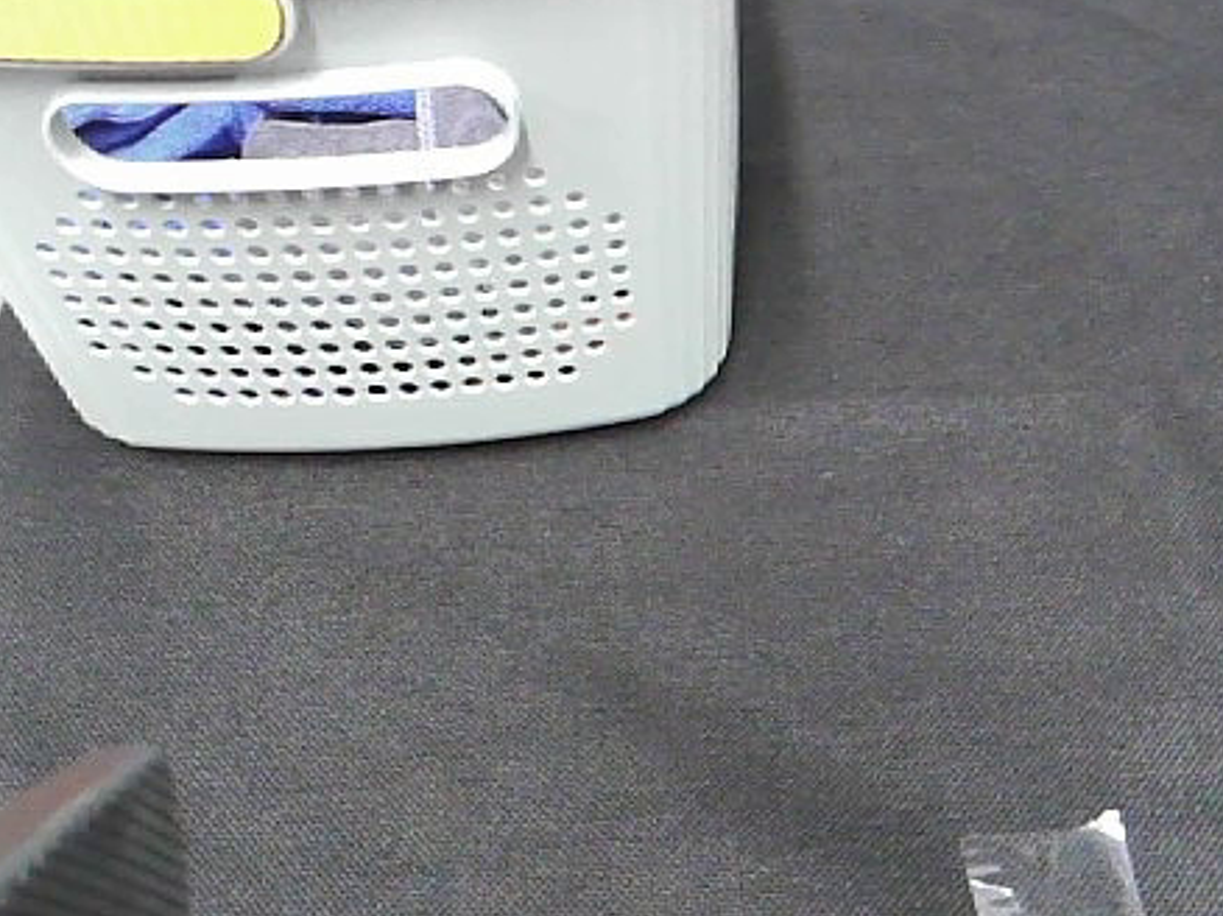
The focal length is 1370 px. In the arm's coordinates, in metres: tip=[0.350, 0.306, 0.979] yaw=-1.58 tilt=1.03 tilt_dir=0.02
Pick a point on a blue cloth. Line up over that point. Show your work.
Blue cloth: at (227, 124)
Spot straight below the gripper: below the picture
Error right in the picture ≈ -0.180 m
Error up in the picture ≈ 0.354 m
Picture right, in the arm's axes = (cos(yaw), sin(yaw)) = (cos(-1.58), sin(-1.58)) = (-0.009, -1.000)
Picture up, in the arm's axes = (-sin(yaw), cos(yaw)) = (1.000, -0.009)
Move = error right · picture right + error up · picture up = -0.180 · (-0.009, -1.000) + 0.354 · (1.000, -0.009) = (0.356, 0.177) m
New position = tip + move = (0.350, 0.306) + (0.356, 0.177) = (0.706, 0.483) m
Distance to move = √(0.356² + 0.177²) = 0.398 m
Lined up before moving (within 0.02 m)? 0.398 ≥ 0.02, so no
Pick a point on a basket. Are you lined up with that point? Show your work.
Basket: at (395, 291)
Spot straight below the gripper: below the picture
Error right in the picture ≈ -0.100 m
Error up in the picture ≈ 0.246 m
Picture right, in the arm's axes = (cos(yaw), sin(yaw)) = (cos(-1.58), sin(-1.58)) = (-0.009, -1.000)
Picture up, in the arm's axes = (-sin(yaw), cos(yaw)) = (1.000, -0.009)
Move = error right · picture right + error up · picture up = -0.100 · (-0.009, -1.000) + 0.246 · (1.000, -0.009) = (0.247, 0.098) m
New position = tip + move = (0.350, 0.306) + (0.247, 0.098) = (0.597, 0.404) m
Distance to move = √(0.247² + 0.098²) = 0.266 m
Lined up (within 0.02 m)? 0.266 ≥ 0.02, so no
